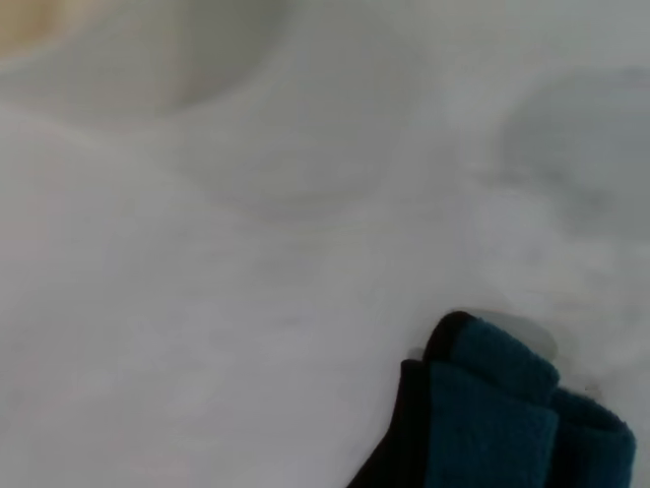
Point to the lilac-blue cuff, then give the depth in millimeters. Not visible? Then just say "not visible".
not visible
